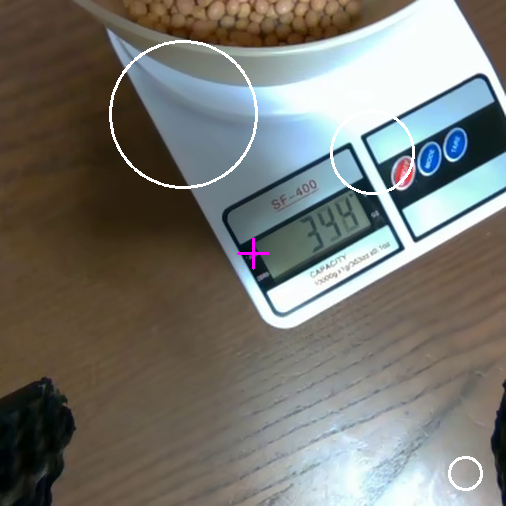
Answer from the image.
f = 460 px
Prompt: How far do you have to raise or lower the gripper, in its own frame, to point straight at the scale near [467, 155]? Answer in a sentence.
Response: In the gripper frame, the vertical correction needed to align with the scale near [467, 155] is 1.9 cm up.

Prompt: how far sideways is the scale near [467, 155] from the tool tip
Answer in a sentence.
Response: To be in line with the scale near [467, 155], the fingertips should slide 8.7 cm to the right.

